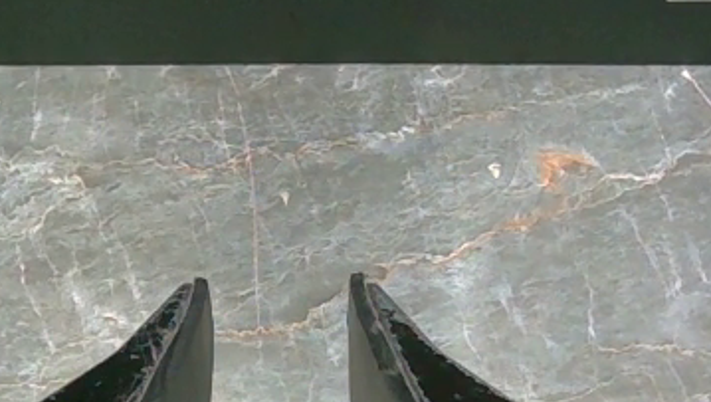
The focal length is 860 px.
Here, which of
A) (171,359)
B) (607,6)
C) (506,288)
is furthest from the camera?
(506,288)

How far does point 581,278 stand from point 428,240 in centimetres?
5.1

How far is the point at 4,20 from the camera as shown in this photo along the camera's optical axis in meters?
0.29

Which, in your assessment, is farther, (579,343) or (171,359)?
(579,343)

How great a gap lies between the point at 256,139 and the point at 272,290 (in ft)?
0.18

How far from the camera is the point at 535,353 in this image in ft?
0.92

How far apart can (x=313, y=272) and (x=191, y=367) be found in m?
0.18

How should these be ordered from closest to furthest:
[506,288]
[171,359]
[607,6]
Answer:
1. [171,359]
2. [607,6]
3. [506,288]

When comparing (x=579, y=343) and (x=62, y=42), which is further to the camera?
(x=62, y=42)

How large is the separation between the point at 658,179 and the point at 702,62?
0.04m

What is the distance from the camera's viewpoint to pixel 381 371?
4.01 inches

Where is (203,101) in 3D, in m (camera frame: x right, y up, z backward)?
(-0.057, 0.036, -0.313)

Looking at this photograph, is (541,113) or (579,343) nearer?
(579,343)

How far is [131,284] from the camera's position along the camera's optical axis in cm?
29.6

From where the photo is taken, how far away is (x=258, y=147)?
30.6cm

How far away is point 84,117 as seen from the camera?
0.32 m

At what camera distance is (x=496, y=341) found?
0.923ft

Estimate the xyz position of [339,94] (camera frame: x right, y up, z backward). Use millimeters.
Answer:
(-6, 38, -309)

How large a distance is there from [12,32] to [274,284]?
128mm

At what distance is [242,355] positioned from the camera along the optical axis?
286 mm

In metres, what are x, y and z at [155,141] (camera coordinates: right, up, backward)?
(-0.074, 0.022, -0.310)

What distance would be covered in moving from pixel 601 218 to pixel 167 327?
0.20m

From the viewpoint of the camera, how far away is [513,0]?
26.4cm
